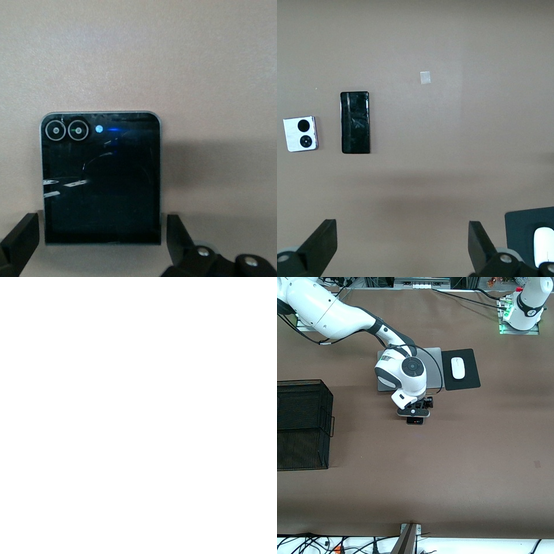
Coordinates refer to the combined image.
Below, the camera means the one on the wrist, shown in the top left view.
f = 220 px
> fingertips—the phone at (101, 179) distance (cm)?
About 4.3 centimeters straight-line.
